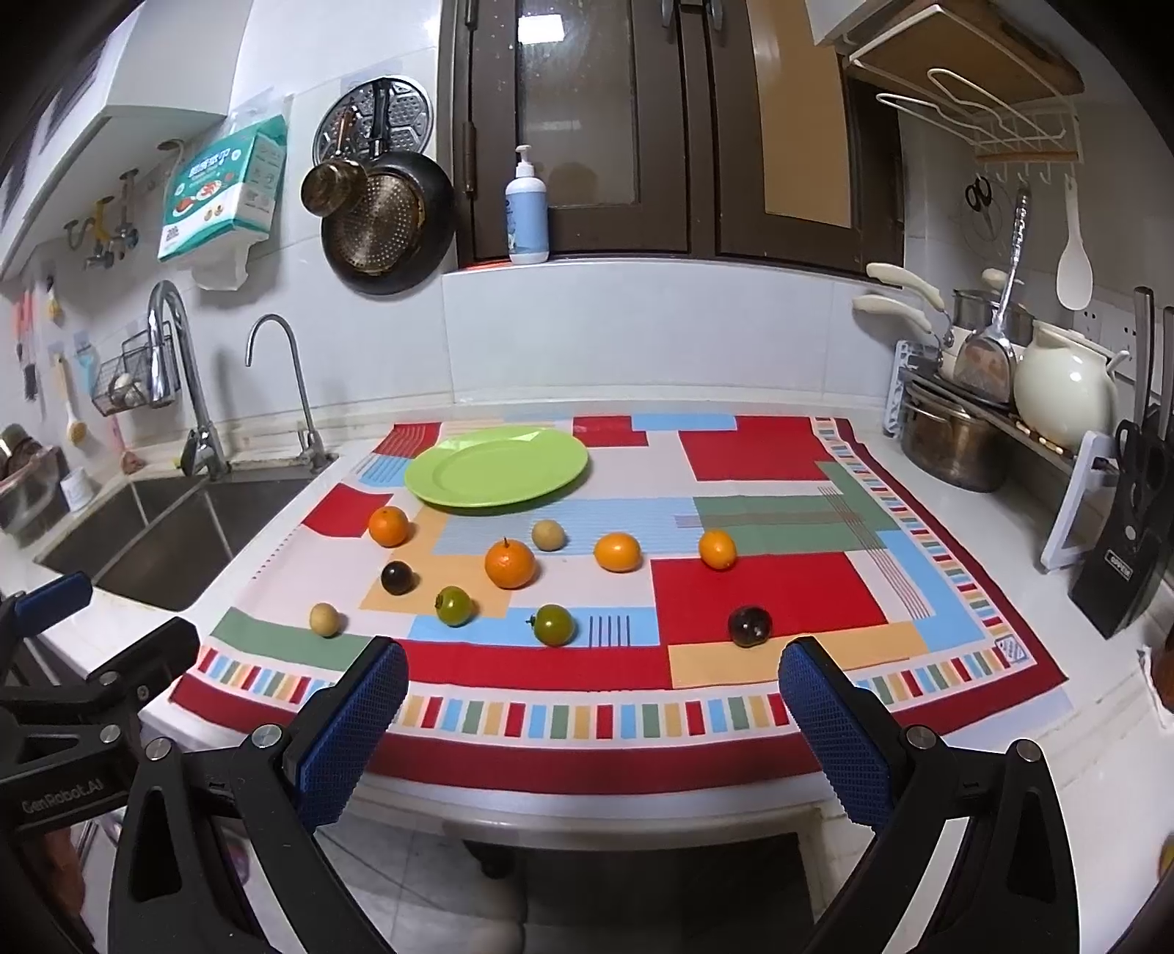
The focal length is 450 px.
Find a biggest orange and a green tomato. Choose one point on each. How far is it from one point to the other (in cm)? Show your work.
Biggest orange: pixel (507, 561), depth ≈ 33.9 cm
Green tomato: pixel (552, 624), depth ≈ 29.1 cm
Offset across the image ≈ 5.2 cm
Depth offset = 33.9 - 29.1 = 4.8 cm
Straight-line distance = √(offset across the image² + depth offset²) = √(5.2² + 4.8²) = 7.1 cm
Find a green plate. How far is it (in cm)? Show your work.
Pixel: (519, 461)
Edge pixels: (405, 482), (586, 451)
Size in pixels = √((586 - 405)² + (482 - 451)²) = 184 px
Physical size ≈ 21.6 cm
Distance from the camera = focal length × physical size / size in pixels = 450 × 21.6 / 184 = 52.8 cm
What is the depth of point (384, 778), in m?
0.201
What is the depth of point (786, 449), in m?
0.578
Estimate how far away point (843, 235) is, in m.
0.562
